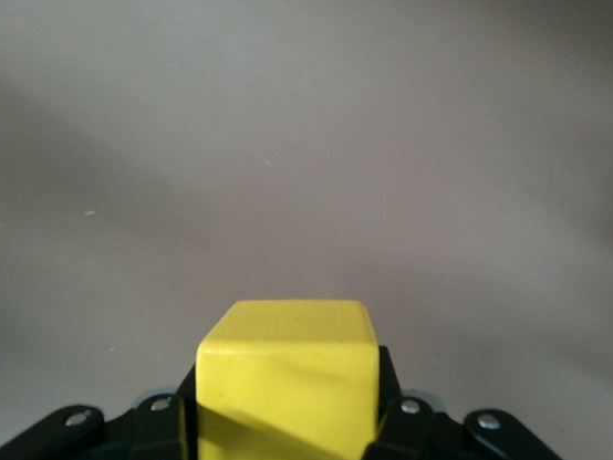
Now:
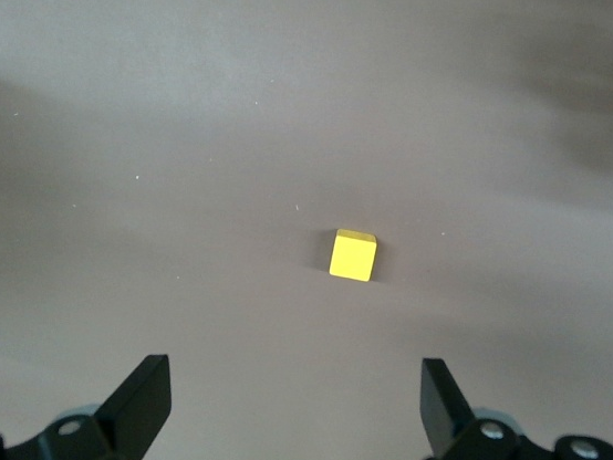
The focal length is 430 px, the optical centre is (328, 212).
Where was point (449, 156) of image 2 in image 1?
[495, 291]
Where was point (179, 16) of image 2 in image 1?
[191, 20]
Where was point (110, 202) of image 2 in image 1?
[44, 233]
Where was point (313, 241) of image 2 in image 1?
hidden
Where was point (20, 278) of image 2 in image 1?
out of view
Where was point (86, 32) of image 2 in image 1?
[62, 7]
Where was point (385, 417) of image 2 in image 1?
out of view
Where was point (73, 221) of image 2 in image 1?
out of view
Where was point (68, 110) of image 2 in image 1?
[15, 101]
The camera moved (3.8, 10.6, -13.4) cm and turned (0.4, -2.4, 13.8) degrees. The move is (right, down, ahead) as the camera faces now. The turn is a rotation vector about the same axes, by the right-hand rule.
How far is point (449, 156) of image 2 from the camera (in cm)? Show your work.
In image 1: (495, 291)
Lens distortion: small
Without the rotation = (495, 291) rotated by (-0.4, 2.4, -13.8) degrees = (531, 250)
Disparity in y = 250 - 156 = 94 px
Pixels from centre = 250 - 212 = 38 px
Depth = (focal length × move down - pixels from centre × move ahead) / disparity = (430 × 10.6 - 38 × (-13.4)) / 94 = (4558 - (-509.2)) / 94 = 5067.2 / 94 = 53.9 cm
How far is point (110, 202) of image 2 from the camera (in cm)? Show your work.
In image 1: (44, 233)
Lens distortion: small
Without the rotation = (44, 233) rotated by (-0.4, 2.4, -13.8) degrees = (82, 299)
Disparity in y = 299 - 202 = 97 px
Pixels from centre = 299 - 212 = 87 px
Depth = (focal length × move down - pixels from centre × move ahead) / disparity = (430 × 10.6 - 87 × (-13.4)) / 97 = (4558 - (-1165.8)) / 97 = 5723.8 / 97 = 59.0 cm
